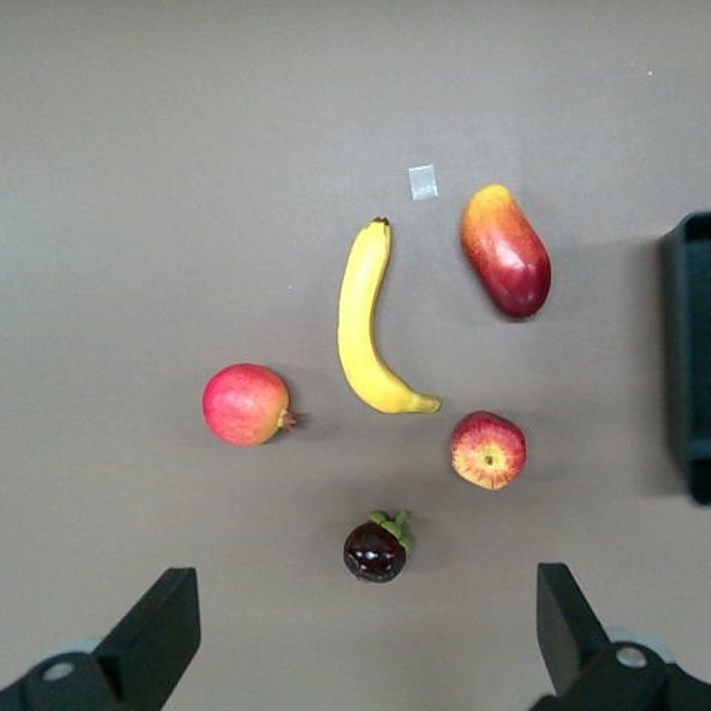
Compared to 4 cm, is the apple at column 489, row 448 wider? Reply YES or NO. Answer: YES.
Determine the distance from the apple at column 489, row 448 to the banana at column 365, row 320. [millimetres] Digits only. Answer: 162
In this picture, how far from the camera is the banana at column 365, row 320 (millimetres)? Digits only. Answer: 535
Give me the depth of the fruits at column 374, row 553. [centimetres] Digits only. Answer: 53.9
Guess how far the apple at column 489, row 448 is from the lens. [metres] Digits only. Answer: 0.511
